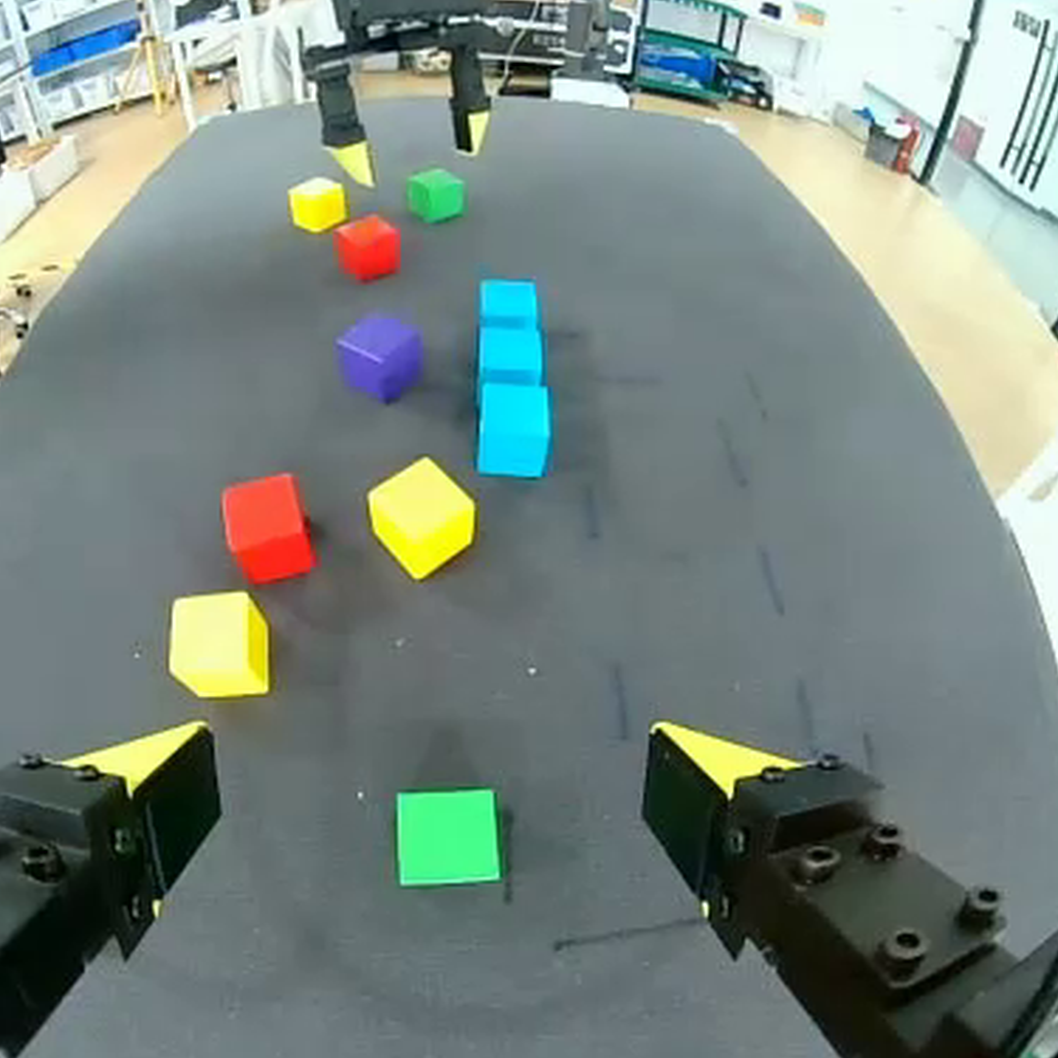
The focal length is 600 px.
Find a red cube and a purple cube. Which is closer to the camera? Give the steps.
Red cube: pixel (260, 514), depth ≈ 22.7 cm
Purple cube: pixel (382, 348), depth ≈ 28.1 cm
Depths: 22.7 < 28.1
Closer: red cube
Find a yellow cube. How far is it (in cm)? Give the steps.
Location: (424, 514)
Edges: (389, 479), (456, 555)
Apparent size = sqrt((456 - 389)^2 + (555 - 479)^2) = 101 px
Physical size ≈ 4.1 cm
Depth = focal length * physical size / apparent size = 600 * 4.1 / 101 = 24.4 cm
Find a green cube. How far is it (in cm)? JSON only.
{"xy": [444, 828], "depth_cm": 16.5}
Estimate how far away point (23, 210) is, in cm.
208.8
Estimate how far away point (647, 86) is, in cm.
295.1
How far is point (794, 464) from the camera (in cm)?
28.3
